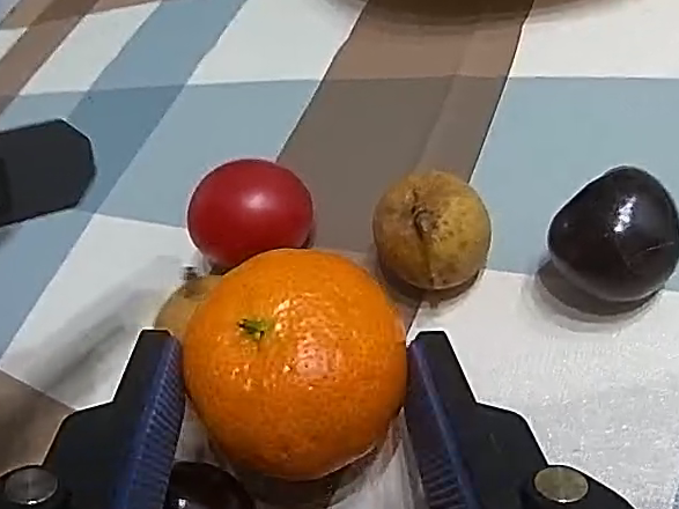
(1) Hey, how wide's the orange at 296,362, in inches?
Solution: about 1.3in
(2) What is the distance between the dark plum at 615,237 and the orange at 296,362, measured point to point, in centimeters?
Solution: about 6.0cm
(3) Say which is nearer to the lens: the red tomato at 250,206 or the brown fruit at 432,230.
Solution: the brown fruit
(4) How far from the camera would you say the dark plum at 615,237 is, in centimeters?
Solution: about 11.4cm
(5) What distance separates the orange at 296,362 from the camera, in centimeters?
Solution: about 9.6cm
